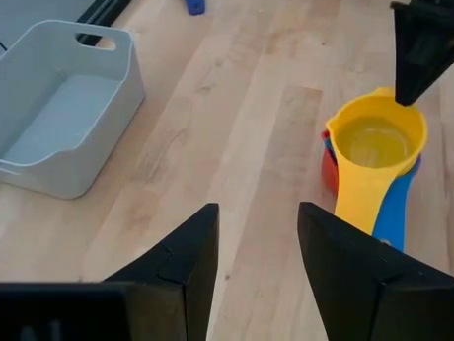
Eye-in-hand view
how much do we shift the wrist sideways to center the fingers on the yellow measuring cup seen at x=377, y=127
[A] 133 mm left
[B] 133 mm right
B

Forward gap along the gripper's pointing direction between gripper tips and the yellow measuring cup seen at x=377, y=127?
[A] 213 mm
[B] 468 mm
A

